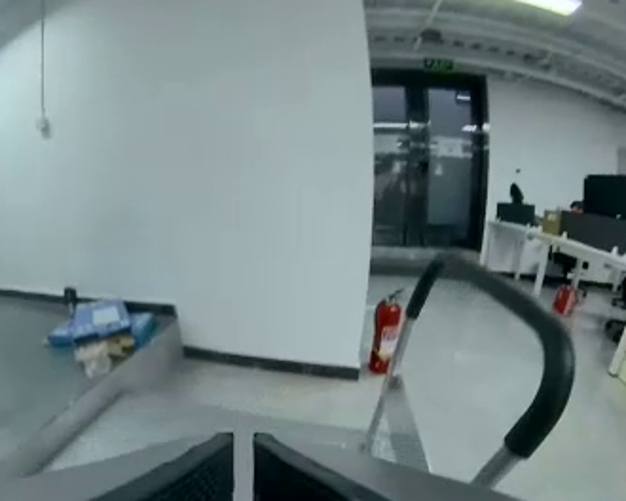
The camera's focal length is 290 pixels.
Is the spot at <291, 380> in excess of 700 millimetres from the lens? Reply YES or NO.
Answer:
YES
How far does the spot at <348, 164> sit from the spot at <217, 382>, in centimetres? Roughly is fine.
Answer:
Close to 126 centimetres.
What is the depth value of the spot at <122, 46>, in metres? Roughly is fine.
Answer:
That's 1.18 metres.
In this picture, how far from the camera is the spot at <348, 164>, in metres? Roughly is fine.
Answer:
1.27 metres from the camera.
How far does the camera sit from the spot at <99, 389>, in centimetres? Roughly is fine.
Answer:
Depth: 83 centimetres.
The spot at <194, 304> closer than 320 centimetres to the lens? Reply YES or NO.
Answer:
YES
